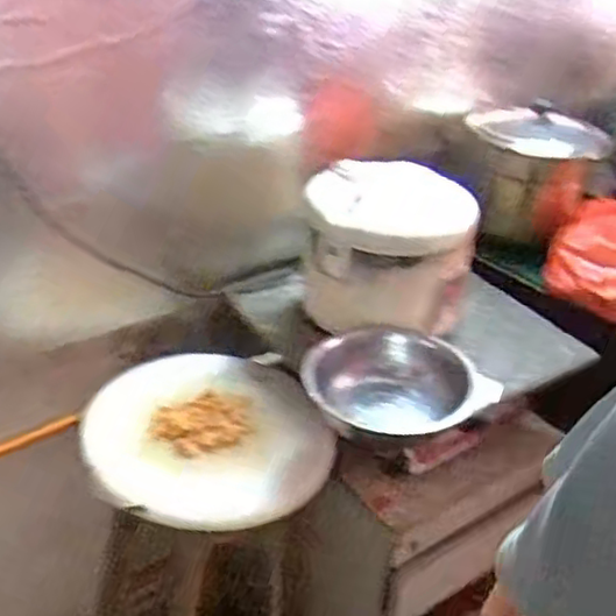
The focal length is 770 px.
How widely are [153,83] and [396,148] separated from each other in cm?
53.4

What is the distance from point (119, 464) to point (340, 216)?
1.619ft

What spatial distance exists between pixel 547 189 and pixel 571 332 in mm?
315

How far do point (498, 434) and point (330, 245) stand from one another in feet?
1.41

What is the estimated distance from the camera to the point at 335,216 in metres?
1.20

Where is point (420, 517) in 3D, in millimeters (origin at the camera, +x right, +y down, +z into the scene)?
(182, 338, 1227)

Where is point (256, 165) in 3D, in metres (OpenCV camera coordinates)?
(-0.100, -0.277, 1.509)

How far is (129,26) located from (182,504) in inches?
29.86

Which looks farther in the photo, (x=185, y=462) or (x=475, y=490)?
(x=475, y=490)

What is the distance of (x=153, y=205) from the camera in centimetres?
160.0

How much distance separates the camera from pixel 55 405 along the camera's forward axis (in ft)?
4.50

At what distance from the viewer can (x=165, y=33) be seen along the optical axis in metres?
1.27

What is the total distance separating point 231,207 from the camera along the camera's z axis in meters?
1.62

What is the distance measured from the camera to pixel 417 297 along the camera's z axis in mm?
1265

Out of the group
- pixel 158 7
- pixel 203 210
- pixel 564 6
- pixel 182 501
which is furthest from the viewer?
pixel 564 6

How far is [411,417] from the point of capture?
120.9 centimetres

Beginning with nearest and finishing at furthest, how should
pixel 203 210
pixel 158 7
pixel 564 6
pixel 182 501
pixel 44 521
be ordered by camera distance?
pixel 182 501, pixel 158 7, pixel 44 521, pixel 203 210, pixel 564 6

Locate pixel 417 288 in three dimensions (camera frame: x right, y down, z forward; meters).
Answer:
(0.178, -0.032, 1.247)

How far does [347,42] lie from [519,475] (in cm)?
84.4

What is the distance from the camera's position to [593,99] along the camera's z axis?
2.24m

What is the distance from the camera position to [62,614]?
4.631 ft

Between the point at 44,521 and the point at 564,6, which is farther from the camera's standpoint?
the point at 564,6
